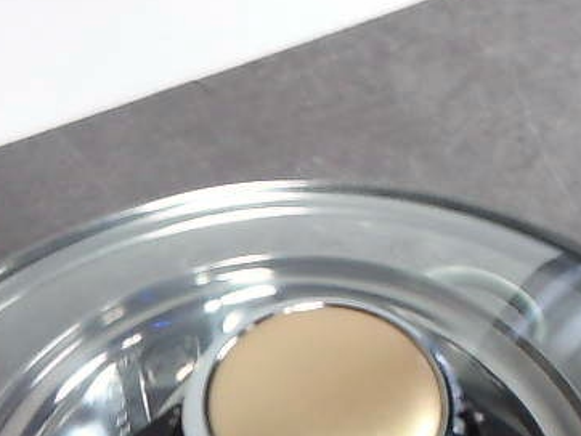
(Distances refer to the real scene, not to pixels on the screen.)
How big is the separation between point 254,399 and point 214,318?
0.12m

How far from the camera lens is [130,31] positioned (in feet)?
2.37

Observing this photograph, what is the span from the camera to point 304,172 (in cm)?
65.0

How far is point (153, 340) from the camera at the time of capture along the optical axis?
8.30 inches

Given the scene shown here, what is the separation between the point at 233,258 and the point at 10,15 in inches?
19.00

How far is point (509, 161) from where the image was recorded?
65.6 centimetres

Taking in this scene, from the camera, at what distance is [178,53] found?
0.77 meters

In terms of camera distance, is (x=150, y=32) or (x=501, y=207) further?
(x=150, y=32)

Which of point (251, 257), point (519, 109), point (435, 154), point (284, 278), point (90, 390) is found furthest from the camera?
point (519, 109)

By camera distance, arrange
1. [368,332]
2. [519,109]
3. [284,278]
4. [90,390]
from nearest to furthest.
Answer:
[368,332], [90,390], [284,278], [519,109]

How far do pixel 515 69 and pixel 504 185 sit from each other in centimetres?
21.5

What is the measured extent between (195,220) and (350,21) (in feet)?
2.09

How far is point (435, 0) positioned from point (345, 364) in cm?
89.9

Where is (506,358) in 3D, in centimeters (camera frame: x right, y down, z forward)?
(7.0, 4.5, 23.0)

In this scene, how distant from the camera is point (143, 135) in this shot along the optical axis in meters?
0.70

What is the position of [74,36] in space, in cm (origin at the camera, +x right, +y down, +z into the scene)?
(-19.6, -16.5, 69.2)

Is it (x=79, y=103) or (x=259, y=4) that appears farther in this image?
(x=259, y=4)

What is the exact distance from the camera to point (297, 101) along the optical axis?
0.74m

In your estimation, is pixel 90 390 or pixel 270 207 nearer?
pixel 90 390

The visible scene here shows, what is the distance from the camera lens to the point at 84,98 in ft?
2.39

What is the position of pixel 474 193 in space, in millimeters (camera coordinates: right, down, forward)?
(157, -21, 621)

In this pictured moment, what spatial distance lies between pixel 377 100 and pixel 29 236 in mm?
360

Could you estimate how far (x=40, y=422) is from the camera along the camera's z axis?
0.19m
